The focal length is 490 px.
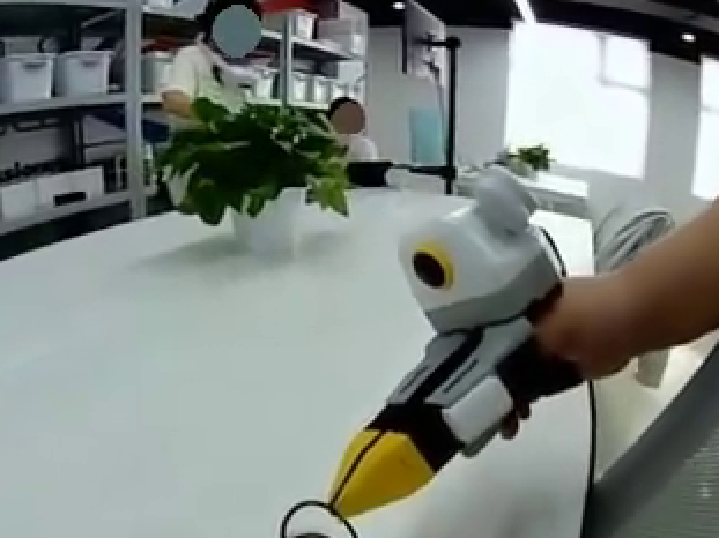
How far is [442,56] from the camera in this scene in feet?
7.644

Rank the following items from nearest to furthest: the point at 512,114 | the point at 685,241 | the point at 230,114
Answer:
the point at 685,241, the point at 230,114, the point at 512,114

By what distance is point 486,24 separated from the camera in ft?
16.900

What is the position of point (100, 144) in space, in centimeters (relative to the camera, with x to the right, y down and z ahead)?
(-159.4, -87.0, 274.3)

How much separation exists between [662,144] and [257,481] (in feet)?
18.435

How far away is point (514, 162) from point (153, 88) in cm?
292.0

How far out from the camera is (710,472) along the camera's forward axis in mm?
226

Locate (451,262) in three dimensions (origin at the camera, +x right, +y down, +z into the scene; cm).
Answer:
(4.8, -0.5, 25.4)

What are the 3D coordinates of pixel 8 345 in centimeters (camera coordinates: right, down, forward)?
(-45.2, 7.4, 51.1)

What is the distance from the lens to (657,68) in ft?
14.405

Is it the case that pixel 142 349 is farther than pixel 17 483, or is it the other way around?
pixel 142 349

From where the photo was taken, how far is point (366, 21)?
4.898m

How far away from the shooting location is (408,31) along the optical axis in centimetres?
192.1

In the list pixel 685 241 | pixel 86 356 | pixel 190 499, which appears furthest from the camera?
pixel 86 356

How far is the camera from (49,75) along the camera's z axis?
188.4 cm

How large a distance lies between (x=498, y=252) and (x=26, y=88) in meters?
2.377

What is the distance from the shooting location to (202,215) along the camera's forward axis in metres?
0.885

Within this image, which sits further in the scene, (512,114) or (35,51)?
(512,114)

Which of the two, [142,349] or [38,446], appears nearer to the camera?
[38,446]

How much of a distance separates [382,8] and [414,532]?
6.024 metres

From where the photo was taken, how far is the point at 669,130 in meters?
4.455

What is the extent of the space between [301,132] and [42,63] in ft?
5.946

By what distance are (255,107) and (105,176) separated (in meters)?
2.241
